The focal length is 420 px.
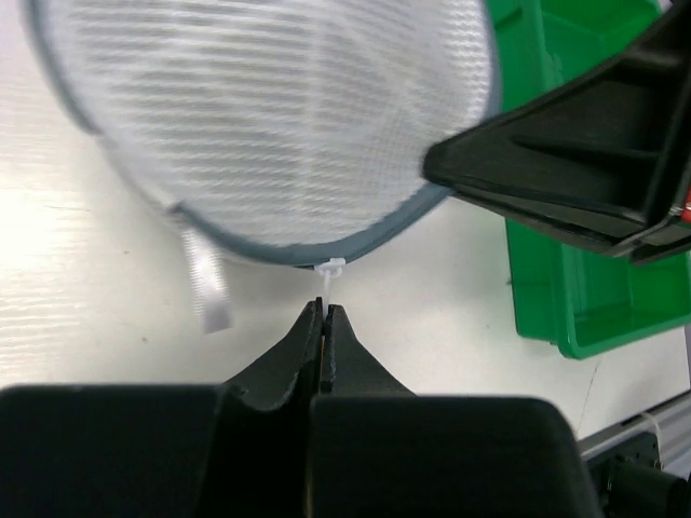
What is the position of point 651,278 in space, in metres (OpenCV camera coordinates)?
(0.364, 0.020, 0.495)

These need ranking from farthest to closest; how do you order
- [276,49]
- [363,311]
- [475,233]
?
[475,233], [363,311], [276,49]

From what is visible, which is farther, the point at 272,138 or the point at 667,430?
the point at 667,430

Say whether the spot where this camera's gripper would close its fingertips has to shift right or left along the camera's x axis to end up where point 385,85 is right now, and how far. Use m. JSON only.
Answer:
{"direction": "right", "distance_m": 0.021}

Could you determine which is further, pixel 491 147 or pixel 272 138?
pixel 491 147

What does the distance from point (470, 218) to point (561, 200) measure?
0.236m

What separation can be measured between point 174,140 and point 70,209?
145mm

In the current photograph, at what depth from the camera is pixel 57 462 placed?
30mm

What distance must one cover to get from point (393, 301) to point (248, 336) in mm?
118

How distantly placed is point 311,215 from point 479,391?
0.296m

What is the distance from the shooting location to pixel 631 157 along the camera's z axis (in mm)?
142

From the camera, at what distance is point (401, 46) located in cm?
15.5

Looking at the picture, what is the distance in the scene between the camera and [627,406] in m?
0.501

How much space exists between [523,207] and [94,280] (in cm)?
22.0

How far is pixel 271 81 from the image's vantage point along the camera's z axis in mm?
129

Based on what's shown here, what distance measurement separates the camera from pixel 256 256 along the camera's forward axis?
13.9 centimetres

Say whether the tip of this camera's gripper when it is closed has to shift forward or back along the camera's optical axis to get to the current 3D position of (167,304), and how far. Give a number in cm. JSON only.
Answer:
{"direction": "forward", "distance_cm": 9.9}

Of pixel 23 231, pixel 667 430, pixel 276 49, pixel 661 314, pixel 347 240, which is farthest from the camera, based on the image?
pixel 667 430

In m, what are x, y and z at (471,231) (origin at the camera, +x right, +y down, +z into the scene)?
(0.115, -0.027, 0.382)

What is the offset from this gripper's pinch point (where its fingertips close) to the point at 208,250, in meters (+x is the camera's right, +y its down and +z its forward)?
(-0.037, -0.021, -0.015)

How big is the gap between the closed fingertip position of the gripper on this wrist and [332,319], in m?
0.025

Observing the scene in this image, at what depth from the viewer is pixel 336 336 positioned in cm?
10.9

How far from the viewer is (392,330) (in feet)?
1.082

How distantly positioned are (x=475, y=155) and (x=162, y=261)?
0.184 metres

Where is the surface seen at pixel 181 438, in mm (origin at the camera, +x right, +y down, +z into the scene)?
(-12, 13, 31)

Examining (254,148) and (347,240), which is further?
(347,240)

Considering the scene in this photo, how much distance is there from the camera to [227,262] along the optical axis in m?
0.268
